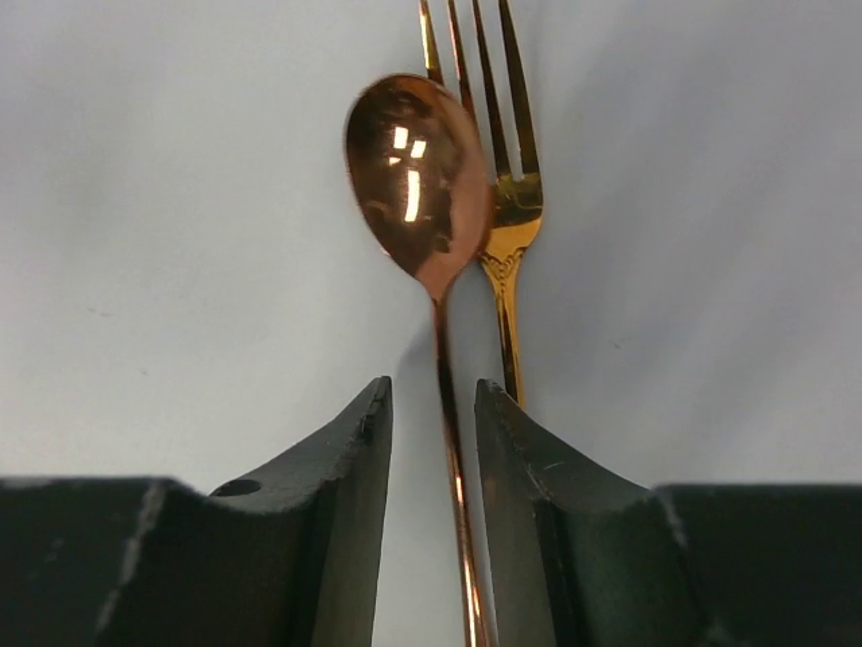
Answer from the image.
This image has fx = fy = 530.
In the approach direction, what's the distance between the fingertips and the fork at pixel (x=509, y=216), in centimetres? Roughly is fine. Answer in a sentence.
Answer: Projected onto the approach axis, the distance from the fingertips to the fork at pixel (x=509, y=216) comes to 4 cm.
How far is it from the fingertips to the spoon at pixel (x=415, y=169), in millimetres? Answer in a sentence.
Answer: The Euclidean distance from the gripper fingertips to the spoon at pixel (x=415, y=169) is 59 mm.
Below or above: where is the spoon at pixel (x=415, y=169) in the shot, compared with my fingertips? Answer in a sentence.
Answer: In the shot, the spoon at pixel (x=415, y=169) is above the fingertips.
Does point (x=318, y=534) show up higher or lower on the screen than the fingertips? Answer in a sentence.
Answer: Point (x=318, y=534) is lower in the 2D image.
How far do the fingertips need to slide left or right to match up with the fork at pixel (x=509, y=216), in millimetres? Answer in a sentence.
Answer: Laterally, the fork at pixel (x=509, y=216) lies away from the gripper tips by 21 mm to the right.
